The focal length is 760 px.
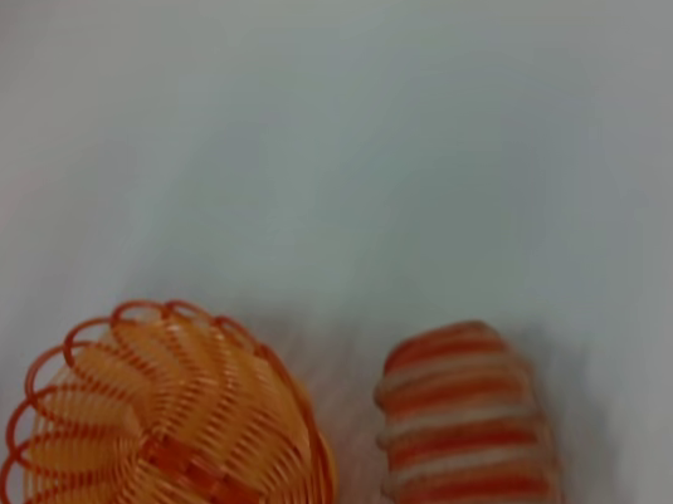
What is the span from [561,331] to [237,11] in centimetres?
30.7

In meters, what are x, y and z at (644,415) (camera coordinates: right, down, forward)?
(0.109, 0.058, 0.269)

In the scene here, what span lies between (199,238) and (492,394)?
210 mm

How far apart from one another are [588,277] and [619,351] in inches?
1.30

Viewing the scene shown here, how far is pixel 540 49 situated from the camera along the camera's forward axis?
35.9cm

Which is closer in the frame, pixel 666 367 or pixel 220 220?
pixel 666 367

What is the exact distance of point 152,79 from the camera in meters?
0.507

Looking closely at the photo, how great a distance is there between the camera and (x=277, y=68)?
449 millimetres

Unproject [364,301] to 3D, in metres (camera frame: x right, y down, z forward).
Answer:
(0.013, 0.023, 0.349)

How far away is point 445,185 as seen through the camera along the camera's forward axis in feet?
1.160

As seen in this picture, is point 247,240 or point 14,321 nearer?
point 247,240

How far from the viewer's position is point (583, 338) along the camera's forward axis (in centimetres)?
29.1

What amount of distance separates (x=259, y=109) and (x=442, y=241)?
156 millimetres

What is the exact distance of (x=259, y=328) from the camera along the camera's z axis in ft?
1.225

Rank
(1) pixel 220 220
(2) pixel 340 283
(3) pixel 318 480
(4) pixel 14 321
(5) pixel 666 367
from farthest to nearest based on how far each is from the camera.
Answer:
(4) pixel 14 321
(1) pixel 220 220
(2) pixel 340 283
(3) pixel 318 480
(5) pixel 666 367

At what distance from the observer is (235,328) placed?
0.333 meters

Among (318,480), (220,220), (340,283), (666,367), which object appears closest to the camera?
(666,367)

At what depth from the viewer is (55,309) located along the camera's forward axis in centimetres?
45.7

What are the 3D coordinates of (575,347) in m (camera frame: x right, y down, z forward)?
(0.092, 0.037, 0.291)

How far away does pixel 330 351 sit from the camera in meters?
0.347

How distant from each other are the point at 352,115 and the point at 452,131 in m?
0.061

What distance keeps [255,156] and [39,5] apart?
0.318m

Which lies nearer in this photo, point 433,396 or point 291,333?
point 433,396
